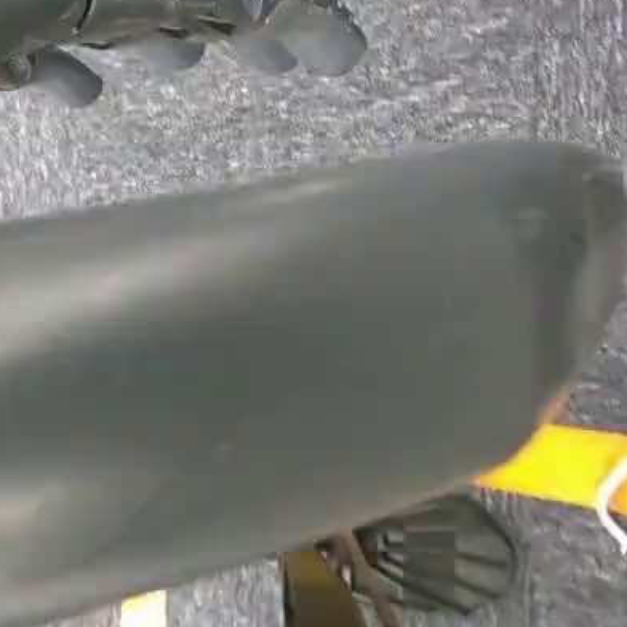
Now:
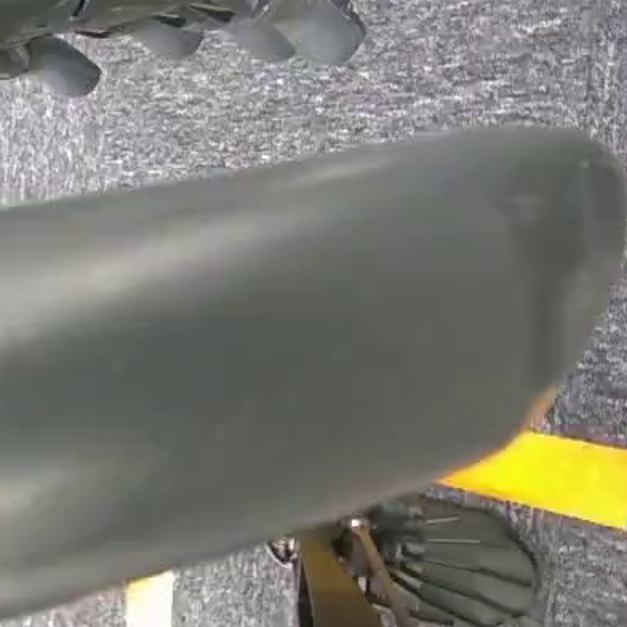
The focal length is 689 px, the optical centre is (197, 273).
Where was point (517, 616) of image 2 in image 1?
[496, 598]
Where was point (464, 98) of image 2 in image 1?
[421, 98]
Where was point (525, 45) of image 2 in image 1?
[475, 45]
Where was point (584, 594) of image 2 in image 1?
[559, 572]
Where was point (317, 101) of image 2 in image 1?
[281, 107]
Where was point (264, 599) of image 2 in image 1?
[256, 597]
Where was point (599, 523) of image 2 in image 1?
[569, 503]
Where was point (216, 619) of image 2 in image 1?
[209, 620]
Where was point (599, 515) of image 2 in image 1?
[568, 495]
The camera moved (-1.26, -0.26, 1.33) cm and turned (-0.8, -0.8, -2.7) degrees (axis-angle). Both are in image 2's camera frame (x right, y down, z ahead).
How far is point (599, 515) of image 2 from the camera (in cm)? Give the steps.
Same point in image 1: (568, 495)
Lens distortion: small
Corrected for the turn = (568, 495) rotated by (0.8, 0.8, 2.7) degrees = (568, 504)
Disparity in x = 568 - 599 = -31 px
Pixels from centre = 568 - 197 = 371 px
Depth = (focal length * move right - pixels from centre * move ahead) / disparity = (689 * (-1.26) - 371 * 1.33) / (-31) = (-868.14 - 493.43) / (-31) = -1361.57 / (-31) = 43.9 cm
